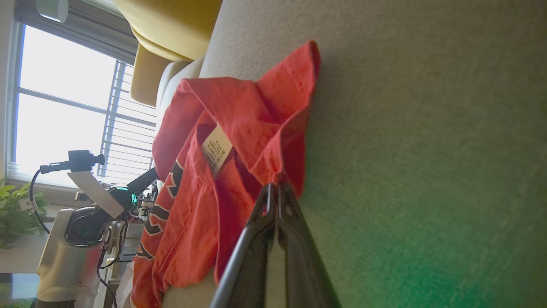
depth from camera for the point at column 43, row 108 291.0 cm, roughly.
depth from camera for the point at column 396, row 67 8.6 cm, roughly.
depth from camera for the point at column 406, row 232 7.9 cm, roughly.
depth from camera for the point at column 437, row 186 7.2 cm, roughly.
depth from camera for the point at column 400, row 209 8.0 cm, roughly.
